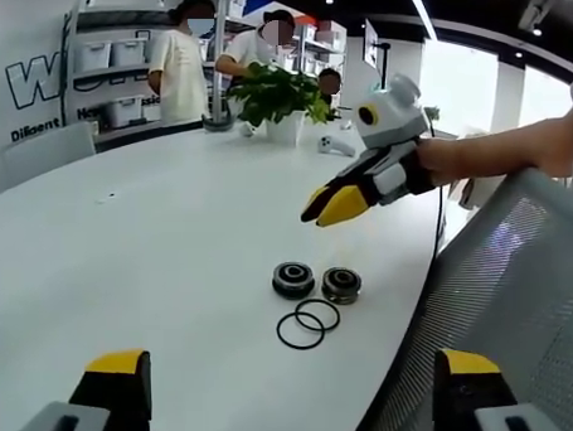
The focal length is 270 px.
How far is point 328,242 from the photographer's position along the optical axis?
1.205ft

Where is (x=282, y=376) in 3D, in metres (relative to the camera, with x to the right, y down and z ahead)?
(-0.004, 0.126, 0.183)

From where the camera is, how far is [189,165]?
26.83 inches

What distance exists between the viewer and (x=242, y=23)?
7.817ft

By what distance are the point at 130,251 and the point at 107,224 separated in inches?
4.51

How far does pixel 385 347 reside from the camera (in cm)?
20.8

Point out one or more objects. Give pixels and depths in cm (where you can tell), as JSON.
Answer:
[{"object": "rings", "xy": [306, 324]}, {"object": "wheels", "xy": [295, 279], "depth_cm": 26.5}]

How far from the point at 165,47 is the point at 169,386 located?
1.604 metres

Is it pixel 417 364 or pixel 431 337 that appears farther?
pixel 431 337

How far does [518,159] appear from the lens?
23.1 centimetres

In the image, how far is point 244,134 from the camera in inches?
42.98

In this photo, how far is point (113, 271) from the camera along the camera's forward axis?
0.916 feet

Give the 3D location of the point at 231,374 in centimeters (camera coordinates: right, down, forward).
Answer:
(-4.6, 12.5, 18.0)

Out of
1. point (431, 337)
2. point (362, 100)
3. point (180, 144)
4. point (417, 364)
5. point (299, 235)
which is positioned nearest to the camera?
point (417, 364)

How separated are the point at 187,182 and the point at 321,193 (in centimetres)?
38.7

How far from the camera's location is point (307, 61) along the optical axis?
12.149ft

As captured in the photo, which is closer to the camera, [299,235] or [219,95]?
[299,235]

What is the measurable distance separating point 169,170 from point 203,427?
0.626 meters
